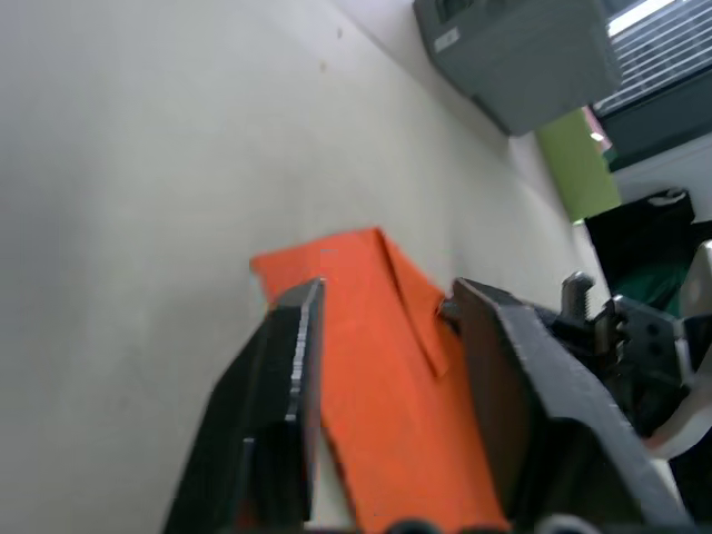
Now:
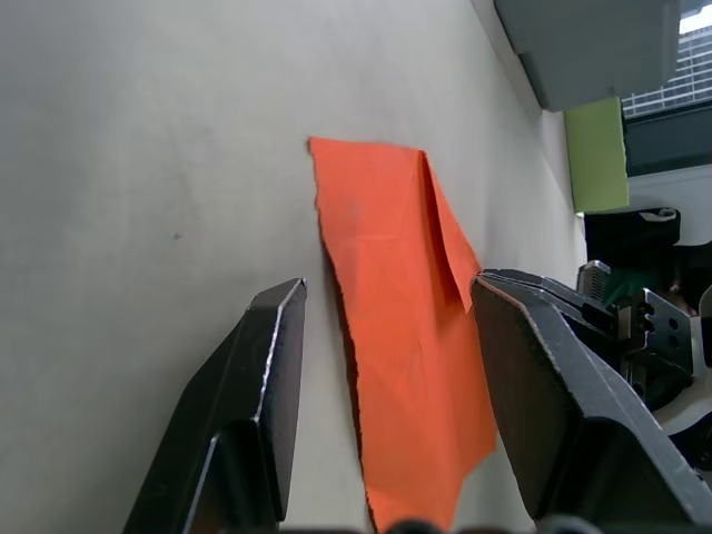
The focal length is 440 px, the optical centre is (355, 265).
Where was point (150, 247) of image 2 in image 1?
[103, 416]
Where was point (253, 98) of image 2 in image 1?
[187, 243]
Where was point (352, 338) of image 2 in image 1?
[333, 438]
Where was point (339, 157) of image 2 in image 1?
[287, 265]
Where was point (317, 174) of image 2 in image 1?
[266, 289]
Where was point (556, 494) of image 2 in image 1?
on the gripper
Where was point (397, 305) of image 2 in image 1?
[377, 388]
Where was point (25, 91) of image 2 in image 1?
out of view
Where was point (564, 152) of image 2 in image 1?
[544, 169]
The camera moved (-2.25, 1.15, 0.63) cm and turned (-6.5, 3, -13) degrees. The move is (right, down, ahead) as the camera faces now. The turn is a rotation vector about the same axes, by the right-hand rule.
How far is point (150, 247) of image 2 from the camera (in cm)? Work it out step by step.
Match in image 1: (103, 416)
Lens distortion: small
Corrected for the turn = (103, 416) rotated by (6.5, -3, 13) degrees = (56, 304)
Disparity in x = 56 - 150 = -94 px
Pixels from centre = 56 - 355 = -299 px
Depth = (focal length * move right - pixels from centre * move ahead) / disparity = (440 * (-2.25) - (-299) * 0.63) / (-94) = (-990 - (-188.37)) / (-94) = -801.63 / (-94) = 8.5 cm
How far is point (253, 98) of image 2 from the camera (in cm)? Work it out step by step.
Match in image 1: (187, 243)
Lens distortion: small
Corrected for the turn = (187, 243) rotated by (6.5, -3, 13) degrees = (172, 150)
Disparity in x = 172 - 253 = -81 px
Pixels from centre = 172 - 355 = -183 px
Depth = (focal length * move right - pixels from centre * move ahead) / disparity = (440 * (-2.25) - (-183) * 0.63) / (-81) = (-990 - (-115.29)) / (-81) = -874.71 / (-81) = 10.8 cm
